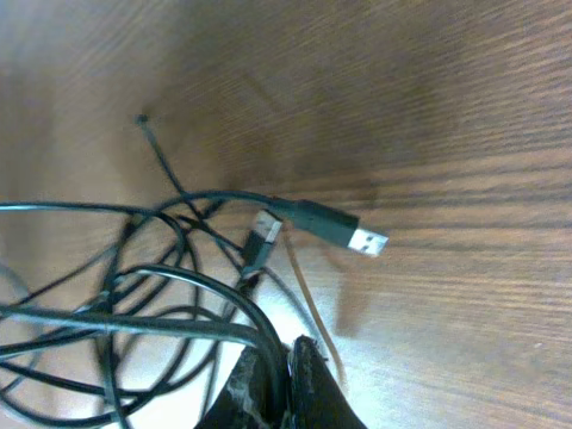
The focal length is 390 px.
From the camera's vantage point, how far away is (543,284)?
0.139 metres

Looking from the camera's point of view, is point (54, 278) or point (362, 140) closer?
point (362, 140)

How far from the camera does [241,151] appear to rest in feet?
0.775

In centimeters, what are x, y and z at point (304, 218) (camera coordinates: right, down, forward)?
(0.9, 0.2, 19.1)

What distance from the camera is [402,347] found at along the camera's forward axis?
7.39 inches

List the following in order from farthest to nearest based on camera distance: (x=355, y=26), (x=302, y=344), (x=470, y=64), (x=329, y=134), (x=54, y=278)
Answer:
1. (x=54, y=278)
2. (x=329, y=134)
3. (x=355, y=26)
4. (x=470, y=64)
5. (x=302, y=344)

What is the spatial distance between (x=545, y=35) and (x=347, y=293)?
139mm

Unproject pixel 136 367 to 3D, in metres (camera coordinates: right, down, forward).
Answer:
(-0.138, 0.142, 0.358)

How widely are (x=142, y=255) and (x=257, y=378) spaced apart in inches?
12.57

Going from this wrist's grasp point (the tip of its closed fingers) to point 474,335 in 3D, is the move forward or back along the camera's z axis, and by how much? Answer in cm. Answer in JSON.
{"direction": "forward", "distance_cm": 6.6}

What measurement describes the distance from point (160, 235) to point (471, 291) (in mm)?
252

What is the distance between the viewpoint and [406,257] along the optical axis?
0.575 ft

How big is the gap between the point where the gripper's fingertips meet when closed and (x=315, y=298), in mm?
127

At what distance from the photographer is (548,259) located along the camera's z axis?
136mm

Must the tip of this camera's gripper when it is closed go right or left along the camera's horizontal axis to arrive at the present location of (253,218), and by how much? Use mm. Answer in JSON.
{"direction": "left", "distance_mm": 21}

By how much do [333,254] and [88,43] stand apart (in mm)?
302

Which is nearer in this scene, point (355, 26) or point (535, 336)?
point (535, 336)

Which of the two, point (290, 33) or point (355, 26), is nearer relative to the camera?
point (355, 26)

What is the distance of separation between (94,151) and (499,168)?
1.207 ft

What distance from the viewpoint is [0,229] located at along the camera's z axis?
2.653 ft

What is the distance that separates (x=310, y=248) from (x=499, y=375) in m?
0.106

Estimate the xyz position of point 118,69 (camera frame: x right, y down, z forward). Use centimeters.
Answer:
(-13.8, -12.0, 31.9)

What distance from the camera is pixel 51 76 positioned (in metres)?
0.424

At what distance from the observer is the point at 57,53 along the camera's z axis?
1.310 feet

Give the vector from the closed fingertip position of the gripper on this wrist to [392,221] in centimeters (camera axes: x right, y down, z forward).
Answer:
(4.8, -3.2, 8.1)

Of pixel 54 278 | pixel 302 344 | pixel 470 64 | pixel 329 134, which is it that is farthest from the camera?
pixel 54 278

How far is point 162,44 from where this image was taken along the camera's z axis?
0.269m
